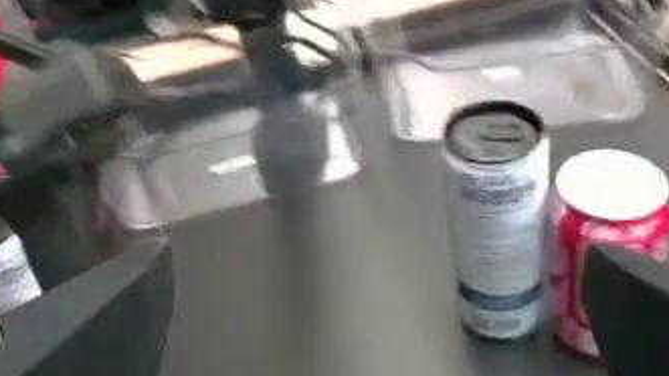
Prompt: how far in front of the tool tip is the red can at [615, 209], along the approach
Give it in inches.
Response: 8.5 inches

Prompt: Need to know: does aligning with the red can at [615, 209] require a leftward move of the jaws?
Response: no

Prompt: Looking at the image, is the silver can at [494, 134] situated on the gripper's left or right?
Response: right

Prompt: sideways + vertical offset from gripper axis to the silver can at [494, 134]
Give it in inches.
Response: 3.3 inches right; 2.5 inches down

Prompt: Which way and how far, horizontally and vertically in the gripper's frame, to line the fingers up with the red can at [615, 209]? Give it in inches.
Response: 5.7 inches right; 3.7 inches down

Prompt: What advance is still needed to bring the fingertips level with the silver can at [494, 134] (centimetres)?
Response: 24.2 centimetres

